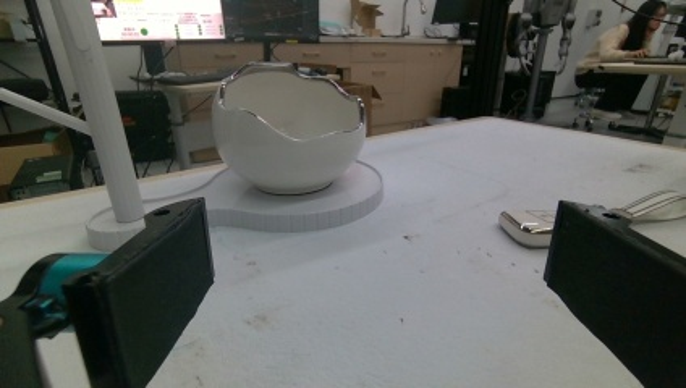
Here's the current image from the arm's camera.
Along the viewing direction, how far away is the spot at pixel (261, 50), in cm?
234.0 centimeters.
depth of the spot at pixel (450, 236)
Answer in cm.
27.0 centimeters.
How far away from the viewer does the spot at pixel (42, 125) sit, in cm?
217.8 centimeters.
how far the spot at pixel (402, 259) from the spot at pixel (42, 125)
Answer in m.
2.768 meters.
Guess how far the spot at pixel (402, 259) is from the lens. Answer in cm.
24.0 centimeters.
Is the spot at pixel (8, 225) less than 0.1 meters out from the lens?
No.
